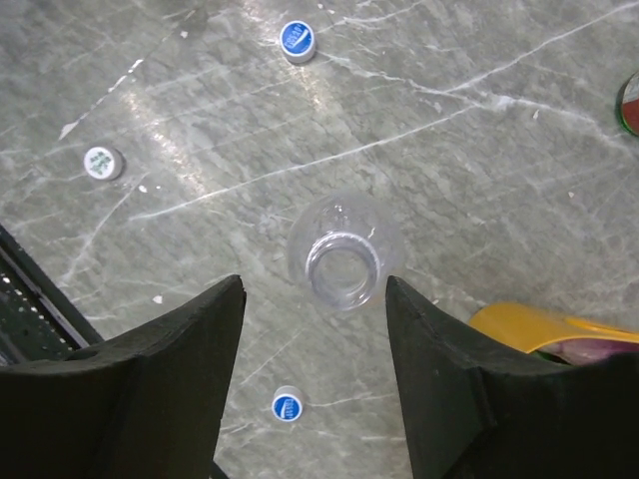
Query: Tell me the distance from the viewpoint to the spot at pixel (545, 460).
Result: The camera is separated from the spot at pixel (545, 460) by 0.04 m.
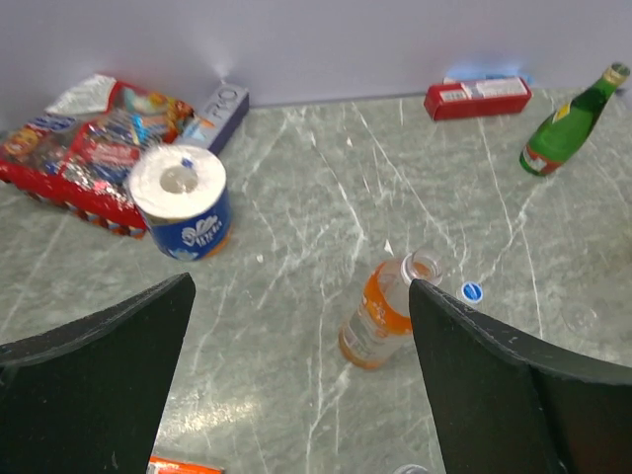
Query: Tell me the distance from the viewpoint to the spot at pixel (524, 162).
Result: The camera is separated from the spot at pixel (524, 162) by 0.64 m.
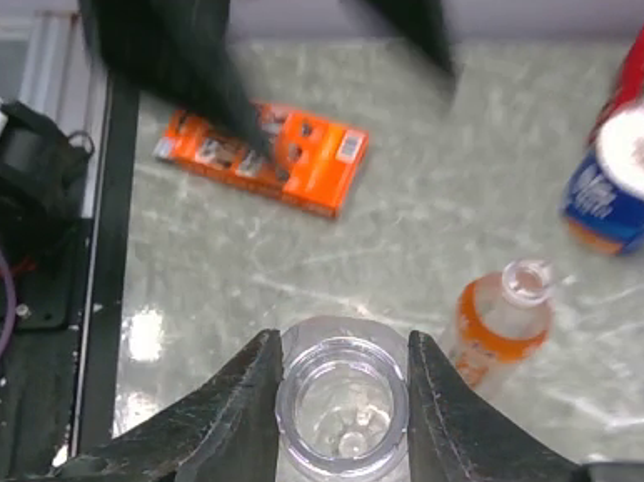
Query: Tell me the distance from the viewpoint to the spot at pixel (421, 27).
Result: The camera is separated from the spot at pixel (421, 27) by 0.27 m.
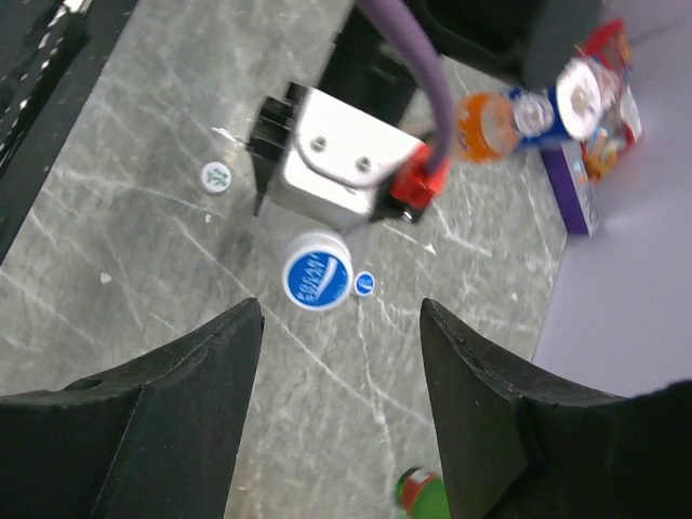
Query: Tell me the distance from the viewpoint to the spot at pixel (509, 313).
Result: The camera is separated from the spot at pixel (509, 313) by 0.67 m.
